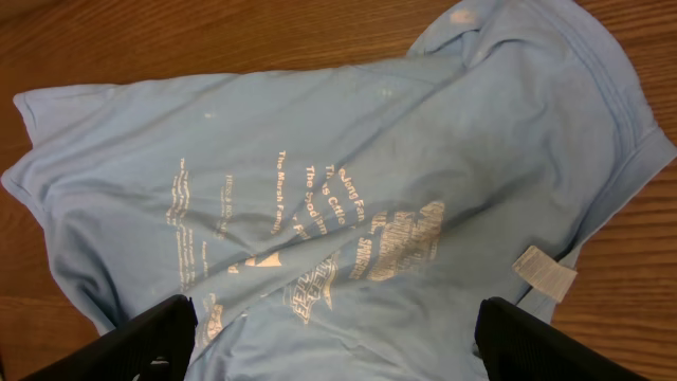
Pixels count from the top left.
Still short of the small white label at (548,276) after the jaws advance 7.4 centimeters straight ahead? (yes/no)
yes
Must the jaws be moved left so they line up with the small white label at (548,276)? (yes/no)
no
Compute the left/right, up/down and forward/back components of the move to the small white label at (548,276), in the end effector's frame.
right by 16.5 centimeters, then down by 10.2 centimeters, then forward by 14.3 centimeters
